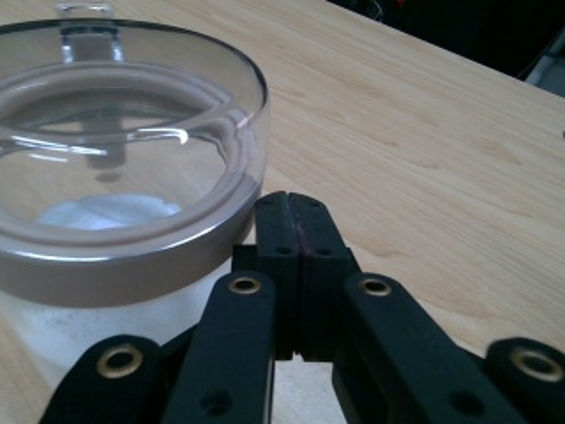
Depth of point x=530, y=69 from the viewer? (Unit: cm) 141 cm.
Depth of point x=396, y=71 from the viewer? (Unit: cm) 38 cm.
Depth of point x=452, y=39 from the viewer? (Unit: cm) 142 cm.
Depth of point x=555, y=333 from the viewer? (Unit: cm) 20 cm.
Depth of point x=557, y=216 from the viewer? (Unit: cm) 26 cm.
Depth of point x=361, y=108 from the viewer? (Unit: cm) 32 cm.
how about point x=269, y=85, is it farther than 57 cm from the camera No.
